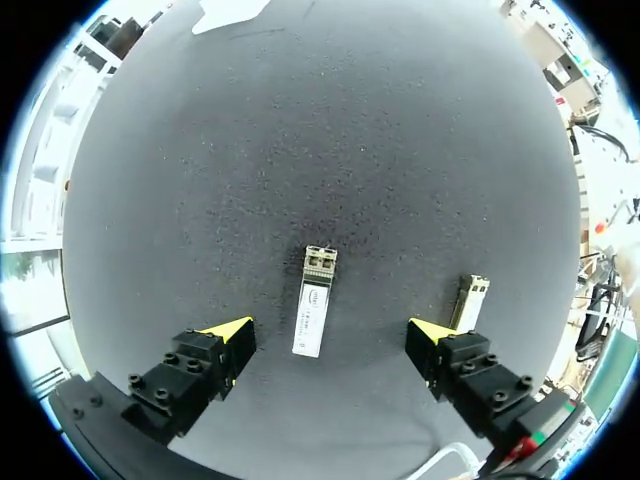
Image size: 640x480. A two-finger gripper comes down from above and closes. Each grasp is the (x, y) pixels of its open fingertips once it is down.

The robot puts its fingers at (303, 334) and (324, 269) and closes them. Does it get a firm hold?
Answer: No

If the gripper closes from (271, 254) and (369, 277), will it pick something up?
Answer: Yes

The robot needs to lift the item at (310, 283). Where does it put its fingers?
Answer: [[278, 296], [349, 309]]

